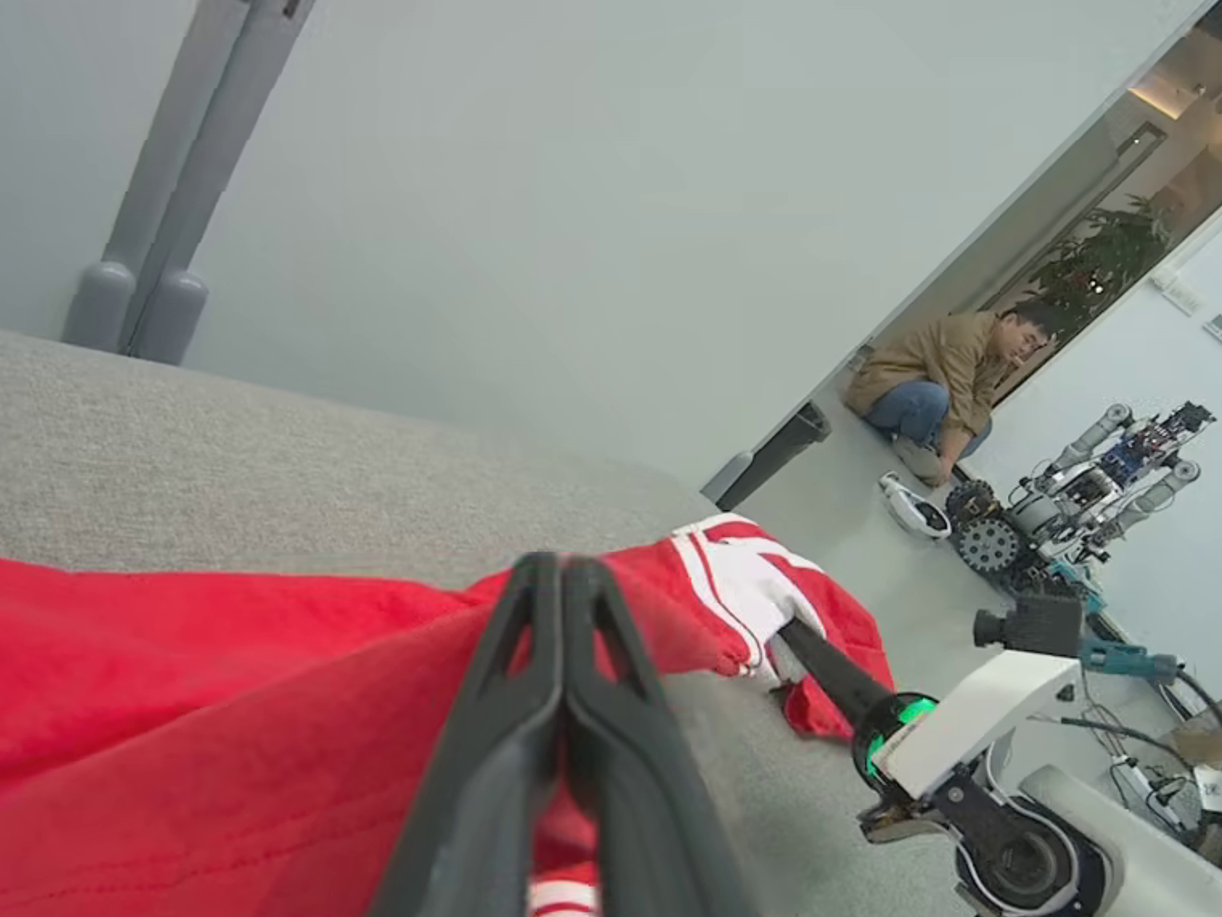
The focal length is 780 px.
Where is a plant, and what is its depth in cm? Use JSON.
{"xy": [1119, 240], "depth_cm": 324.4}
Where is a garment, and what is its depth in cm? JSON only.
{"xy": [941, 353], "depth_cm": 321.0}
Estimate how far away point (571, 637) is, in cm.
8.7
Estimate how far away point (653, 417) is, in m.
1.102
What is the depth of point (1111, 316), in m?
3.241
